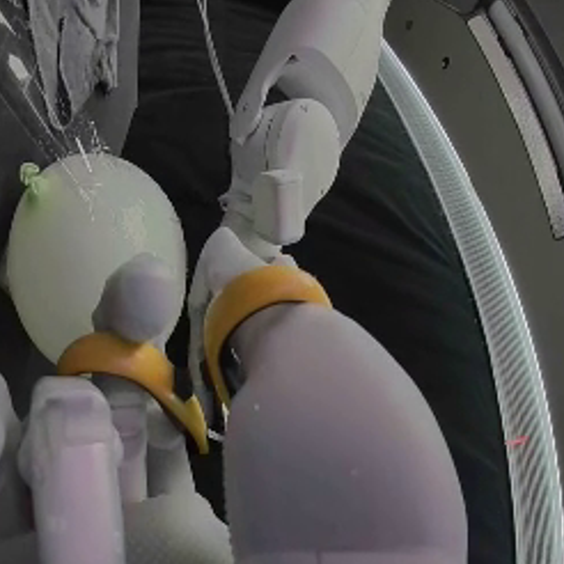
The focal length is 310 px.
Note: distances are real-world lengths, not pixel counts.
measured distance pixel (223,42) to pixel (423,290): 1.54 m.
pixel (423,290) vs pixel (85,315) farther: Pixel (423,290).
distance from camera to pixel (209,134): 1.22 m.
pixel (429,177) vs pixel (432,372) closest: Pixel (432,372).
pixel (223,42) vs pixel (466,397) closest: Pixel (466,397).
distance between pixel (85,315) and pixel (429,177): 2.09 m.
